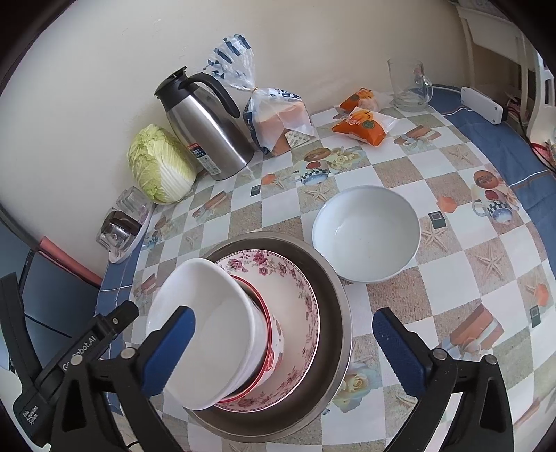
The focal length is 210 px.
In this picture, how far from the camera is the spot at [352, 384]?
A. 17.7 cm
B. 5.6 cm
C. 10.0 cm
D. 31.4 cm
A
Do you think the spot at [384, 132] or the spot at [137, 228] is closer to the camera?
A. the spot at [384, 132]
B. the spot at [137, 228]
A
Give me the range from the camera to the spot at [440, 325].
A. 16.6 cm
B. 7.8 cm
A
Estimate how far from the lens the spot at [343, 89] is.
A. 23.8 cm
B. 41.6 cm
B
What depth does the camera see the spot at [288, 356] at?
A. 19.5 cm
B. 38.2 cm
A
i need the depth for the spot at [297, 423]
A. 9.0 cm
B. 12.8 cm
B
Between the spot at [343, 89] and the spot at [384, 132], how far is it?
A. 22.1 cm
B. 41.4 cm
A
